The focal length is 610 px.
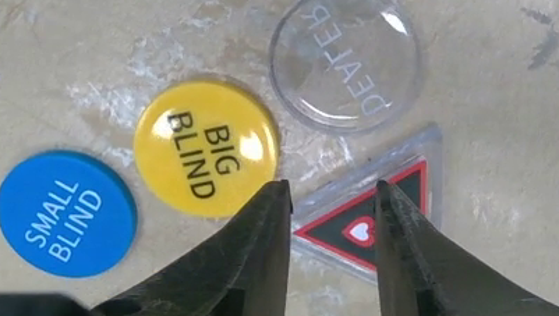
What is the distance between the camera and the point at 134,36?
0.203m

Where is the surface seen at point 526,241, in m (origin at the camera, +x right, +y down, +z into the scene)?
(0.090, 0.031, 0.216)

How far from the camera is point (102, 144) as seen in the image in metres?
0.219

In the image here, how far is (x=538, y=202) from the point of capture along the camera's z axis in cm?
21.0

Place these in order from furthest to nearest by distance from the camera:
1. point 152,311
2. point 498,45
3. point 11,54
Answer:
point 11,54
point 498,45
point 152,311

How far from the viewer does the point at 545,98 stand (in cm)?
19.5

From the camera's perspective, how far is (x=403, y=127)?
8.05 inches

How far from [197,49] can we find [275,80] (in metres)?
0.028

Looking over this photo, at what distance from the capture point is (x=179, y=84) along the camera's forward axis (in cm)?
20.6

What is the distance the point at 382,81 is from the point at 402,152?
2.7cm

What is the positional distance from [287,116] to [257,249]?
4.43 inches

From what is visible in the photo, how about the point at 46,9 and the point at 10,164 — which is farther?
the point at 10,164

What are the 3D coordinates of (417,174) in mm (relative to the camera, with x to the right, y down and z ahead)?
(47, 6, 203)

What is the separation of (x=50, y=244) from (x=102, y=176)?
3.6 cm

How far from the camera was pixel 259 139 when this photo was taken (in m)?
0.207

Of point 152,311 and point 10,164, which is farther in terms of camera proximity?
point 10,164

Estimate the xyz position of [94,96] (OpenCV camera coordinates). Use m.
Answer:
(-0.063, -0.021, 0.213)

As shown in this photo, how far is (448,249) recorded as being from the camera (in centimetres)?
9.8

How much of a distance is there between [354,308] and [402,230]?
0.449 ft

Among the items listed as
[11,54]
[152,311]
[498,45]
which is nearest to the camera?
[152,311]

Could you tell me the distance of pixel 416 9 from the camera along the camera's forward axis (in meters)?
0.188

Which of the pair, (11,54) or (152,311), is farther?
(11,54)

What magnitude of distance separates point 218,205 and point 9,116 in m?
0.079
